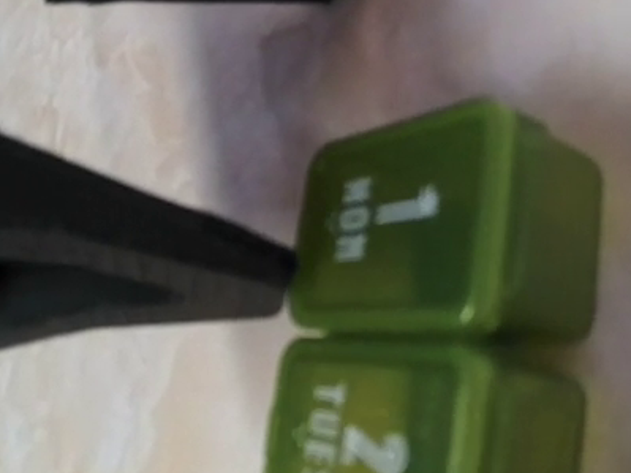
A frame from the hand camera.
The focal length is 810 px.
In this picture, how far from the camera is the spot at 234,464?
around 15 cm

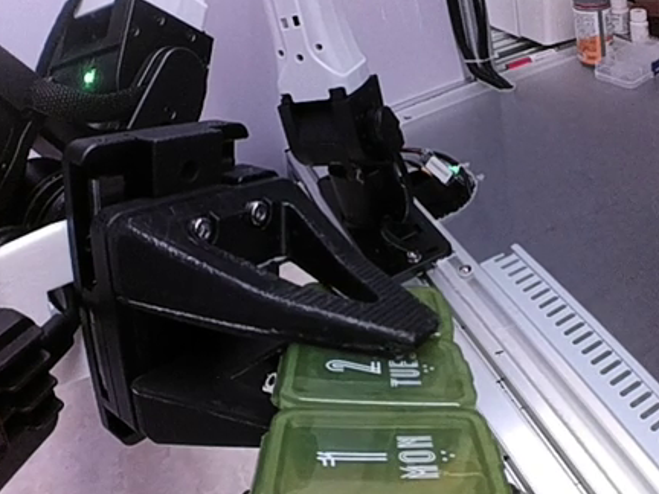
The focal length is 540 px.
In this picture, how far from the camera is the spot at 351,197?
around 47 cm

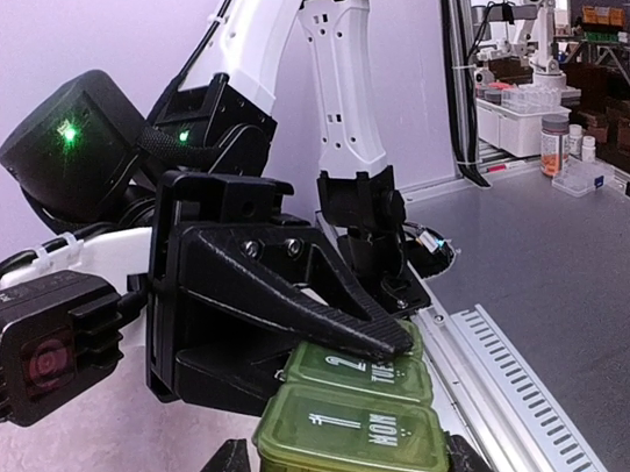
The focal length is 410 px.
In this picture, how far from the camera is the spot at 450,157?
around 72 cm

